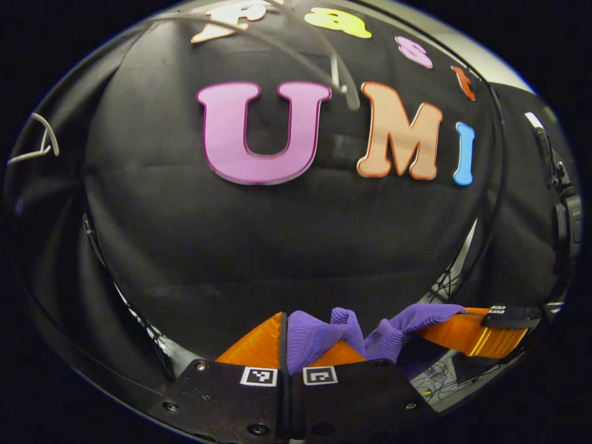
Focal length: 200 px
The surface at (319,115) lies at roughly 38.3 centimeters from the camera.
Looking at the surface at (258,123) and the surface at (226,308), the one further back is the surface at (226,308).
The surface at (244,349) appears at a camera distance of 8.5 centimeters.
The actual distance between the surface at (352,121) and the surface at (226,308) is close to 65.8 centimeters.
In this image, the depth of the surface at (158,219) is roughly 38.0 centimeters.
